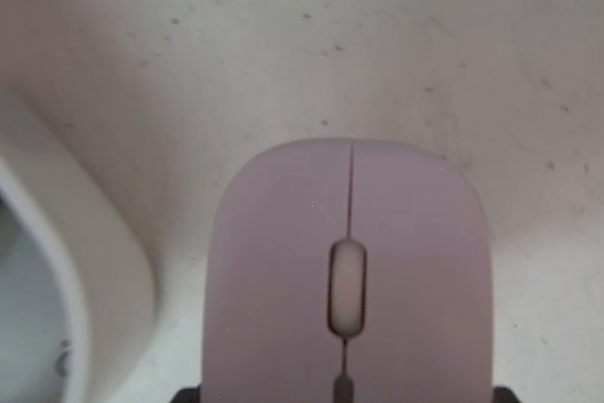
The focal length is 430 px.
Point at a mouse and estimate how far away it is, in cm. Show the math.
Location: (349, 282)
Edge pixels: (202, 347), (492, 347)
Span in pixels = 492 - 202 = 290 px
True span: about 5.4 cm
Depth = focal length * true span / span in pixels = 430 * 5.4 / 290 = 8.0 cm
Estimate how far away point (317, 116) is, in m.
0.18
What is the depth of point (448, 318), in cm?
8.1
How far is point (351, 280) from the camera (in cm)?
8.1
